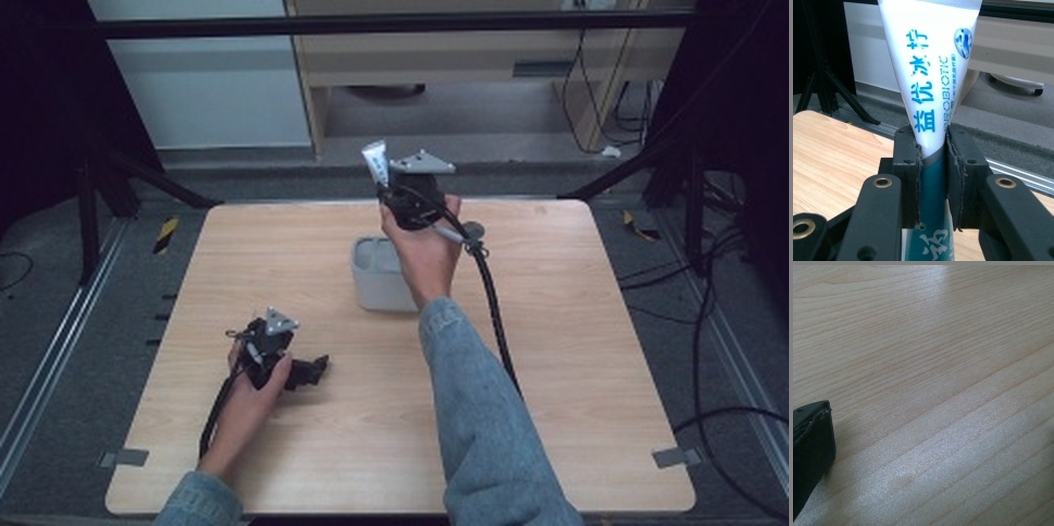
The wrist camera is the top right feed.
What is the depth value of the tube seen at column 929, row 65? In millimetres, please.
I'd estimate 89 mm.
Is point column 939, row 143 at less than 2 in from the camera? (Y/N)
N.
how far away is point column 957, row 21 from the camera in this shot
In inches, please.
Roughly 3.5 in from the viewpoint.
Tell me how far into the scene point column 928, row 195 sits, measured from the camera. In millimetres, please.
Estimated at 92 mm.
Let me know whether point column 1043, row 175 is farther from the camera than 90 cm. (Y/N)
Y.
